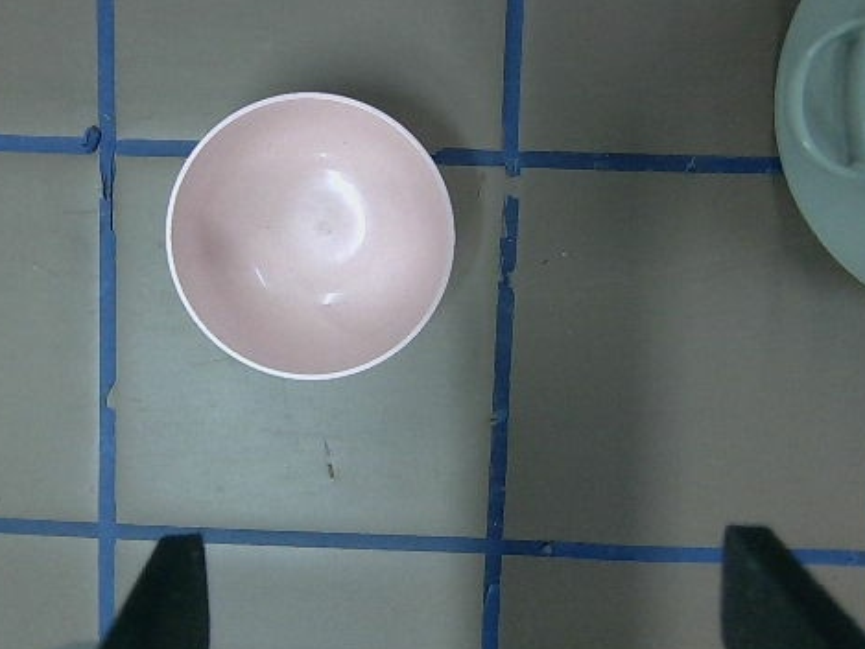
(1) how much do we translate the arm in the plane at right angles to the fingers to target the pink bowl @ <310, 212>
Reply in plain English.
Solution: Correction is 6.1cm left and 4.2cm up.
(2) How far forward is the pink bowl @ <310, 212>, measured from the fingertips along where the gripper points? Reply in plain English.
Solution: Estimated 34.7cm.
